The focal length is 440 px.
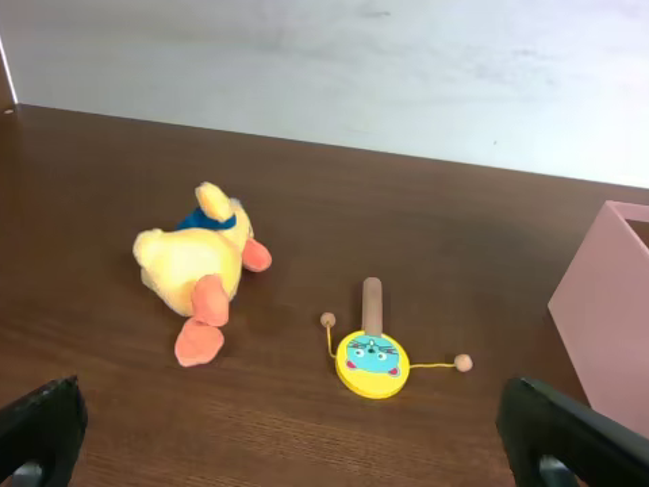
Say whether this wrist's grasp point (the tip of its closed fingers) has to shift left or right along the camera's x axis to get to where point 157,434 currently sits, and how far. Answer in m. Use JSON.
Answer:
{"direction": "left", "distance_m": 0.090}

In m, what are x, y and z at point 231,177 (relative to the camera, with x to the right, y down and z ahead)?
(-0.110, -0.077, 0.513)

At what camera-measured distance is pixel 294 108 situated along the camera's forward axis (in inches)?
23.33

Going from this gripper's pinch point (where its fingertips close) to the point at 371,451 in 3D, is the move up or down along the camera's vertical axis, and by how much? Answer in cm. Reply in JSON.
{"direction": "down", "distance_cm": 8.7}

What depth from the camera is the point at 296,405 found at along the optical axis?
277 millimetres

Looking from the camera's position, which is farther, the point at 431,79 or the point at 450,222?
the point at 431,79

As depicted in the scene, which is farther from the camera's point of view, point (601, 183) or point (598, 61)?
point (601, 183)

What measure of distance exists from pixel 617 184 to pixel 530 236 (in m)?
0.223

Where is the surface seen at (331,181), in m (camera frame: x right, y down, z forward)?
(0.008, -0.073, 0.527)

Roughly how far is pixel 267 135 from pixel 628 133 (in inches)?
18.10

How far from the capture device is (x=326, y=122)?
23.57 inches

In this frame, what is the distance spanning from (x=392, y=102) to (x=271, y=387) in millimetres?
417

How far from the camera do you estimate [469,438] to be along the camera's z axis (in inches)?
10.72

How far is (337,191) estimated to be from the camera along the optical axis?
51.0cm

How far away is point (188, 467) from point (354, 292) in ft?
0.613

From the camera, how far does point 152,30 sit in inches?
21.79

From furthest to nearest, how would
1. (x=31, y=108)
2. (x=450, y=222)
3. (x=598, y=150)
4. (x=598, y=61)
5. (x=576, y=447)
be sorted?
(x=31, y=108) > (x=598, y=150) > (x=598, y=61) > (x=450, y=222) > (x=576, y=447)

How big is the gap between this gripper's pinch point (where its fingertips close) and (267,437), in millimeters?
182

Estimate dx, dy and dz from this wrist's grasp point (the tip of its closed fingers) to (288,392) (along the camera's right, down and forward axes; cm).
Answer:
(-1.6, 6.3, 18.8)

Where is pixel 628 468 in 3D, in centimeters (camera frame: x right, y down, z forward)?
(4.2, 3.1, 6.3)

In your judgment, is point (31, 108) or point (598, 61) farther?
point (31, 108)

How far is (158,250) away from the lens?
298 mm

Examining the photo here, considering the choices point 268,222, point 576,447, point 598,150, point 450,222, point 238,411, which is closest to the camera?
point 576,447

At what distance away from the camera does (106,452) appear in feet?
0.775

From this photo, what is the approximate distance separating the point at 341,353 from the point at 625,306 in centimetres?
18.1

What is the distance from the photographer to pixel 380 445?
26.1 cm

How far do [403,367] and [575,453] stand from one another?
23.0 centimetres
